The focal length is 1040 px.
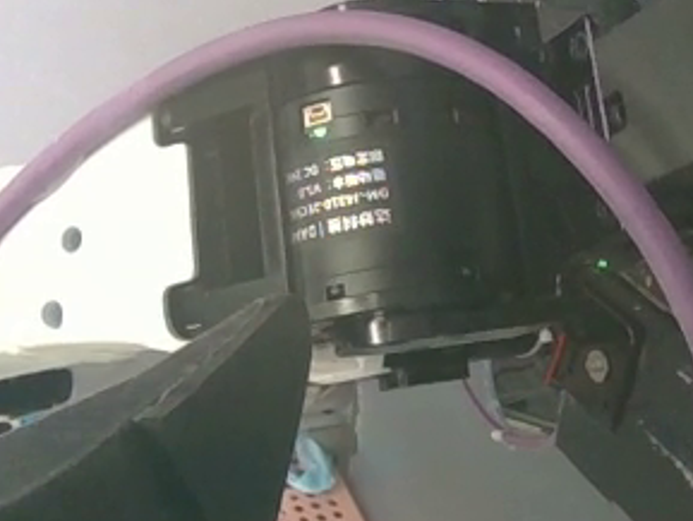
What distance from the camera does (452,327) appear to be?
8.86 inches

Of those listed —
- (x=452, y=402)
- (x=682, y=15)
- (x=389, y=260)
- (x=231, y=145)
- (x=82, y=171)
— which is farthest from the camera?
(x=452, y=402)

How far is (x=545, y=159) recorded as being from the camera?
9.50 inches

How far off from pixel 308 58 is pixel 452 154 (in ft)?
0.128

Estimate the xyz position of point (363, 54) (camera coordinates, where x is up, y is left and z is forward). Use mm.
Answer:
(45, -4, 228)

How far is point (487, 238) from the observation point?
8.91 inches

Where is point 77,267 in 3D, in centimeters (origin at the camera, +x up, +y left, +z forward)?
(-0.1, 6.3, 27.1)

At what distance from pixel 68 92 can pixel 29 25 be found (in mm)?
56

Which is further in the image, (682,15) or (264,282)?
(264,282)

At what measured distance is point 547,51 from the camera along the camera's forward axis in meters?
0.241

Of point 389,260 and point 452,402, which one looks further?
point 452,402

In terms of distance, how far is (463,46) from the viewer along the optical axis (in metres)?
0.206

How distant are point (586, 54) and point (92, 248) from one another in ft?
0.420

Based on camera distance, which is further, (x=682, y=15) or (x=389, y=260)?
(x=389, y=260)

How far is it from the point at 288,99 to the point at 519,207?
5.7 cm

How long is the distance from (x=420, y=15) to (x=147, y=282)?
0.089 metres

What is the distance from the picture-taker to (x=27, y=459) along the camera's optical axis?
0.304 feet

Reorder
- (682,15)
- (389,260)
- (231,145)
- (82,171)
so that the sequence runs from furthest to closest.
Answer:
(82,171)
(231,145)
(389,260)
(682,15)

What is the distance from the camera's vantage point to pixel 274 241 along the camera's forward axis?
0.240m

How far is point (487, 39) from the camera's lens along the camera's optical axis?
0.236m

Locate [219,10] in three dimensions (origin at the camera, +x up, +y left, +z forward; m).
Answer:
(0.192, 0.095, 0.818)

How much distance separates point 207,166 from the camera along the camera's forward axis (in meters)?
0.251

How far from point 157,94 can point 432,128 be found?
0.229 feet
